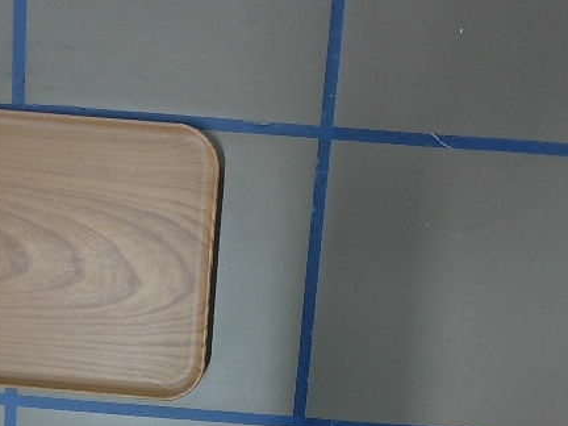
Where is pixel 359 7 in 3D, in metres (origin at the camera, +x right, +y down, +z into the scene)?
(0.058, -0.158, 0.485)

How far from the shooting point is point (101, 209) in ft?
1.59

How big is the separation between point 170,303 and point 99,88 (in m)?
0.18

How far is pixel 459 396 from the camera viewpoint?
0.51 m

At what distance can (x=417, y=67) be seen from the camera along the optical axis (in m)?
0.49

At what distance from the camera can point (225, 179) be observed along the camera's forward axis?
1.606ft

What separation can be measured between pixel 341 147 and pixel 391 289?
0.12 meters

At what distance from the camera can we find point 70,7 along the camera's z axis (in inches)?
18.70

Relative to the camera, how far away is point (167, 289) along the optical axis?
0.49 m

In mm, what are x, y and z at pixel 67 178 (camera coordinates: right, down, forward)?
(-173, -28, 483)

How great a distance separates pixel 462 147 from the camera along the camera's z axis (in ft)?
1.63

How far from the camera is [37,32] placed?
0.47 m

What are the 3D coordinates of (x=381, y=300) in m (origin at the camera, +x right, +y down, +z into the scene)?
(0.080, 0.072, 0.502)

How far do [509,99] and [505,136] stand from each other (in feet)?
0.09

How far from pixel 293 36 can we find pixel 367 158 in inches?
4.37

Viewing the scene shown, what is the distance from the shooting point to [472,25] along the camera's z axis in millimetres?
490

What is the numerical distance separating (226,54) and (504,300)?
0.30 metres

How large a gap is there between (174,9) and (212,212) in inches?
6.26
